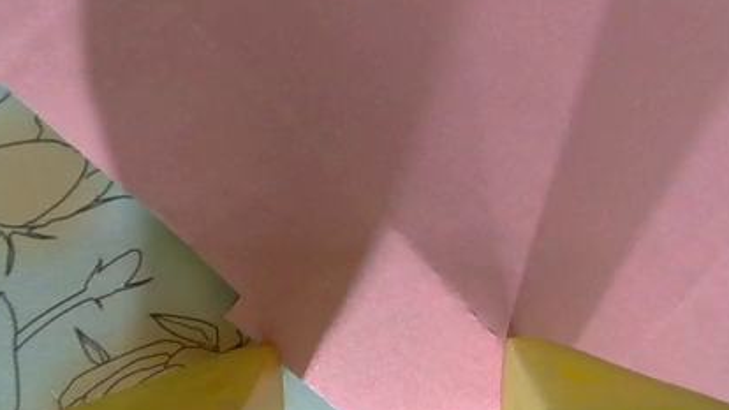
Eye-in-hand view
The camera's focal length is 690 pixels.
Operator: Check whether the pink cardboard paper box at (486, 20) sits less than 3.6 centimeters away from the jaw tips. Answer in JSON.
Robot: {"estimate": false}
